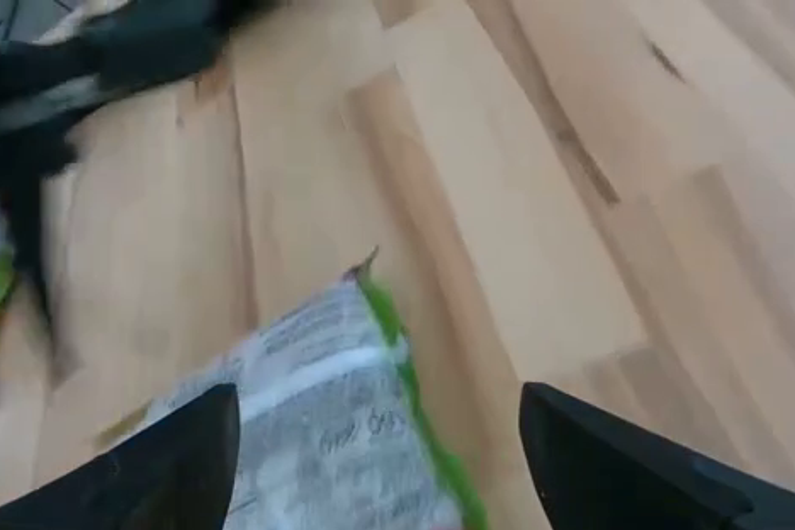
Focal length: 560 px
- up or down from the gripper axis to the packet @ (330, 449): down
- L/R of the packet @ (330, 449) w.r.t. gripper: left
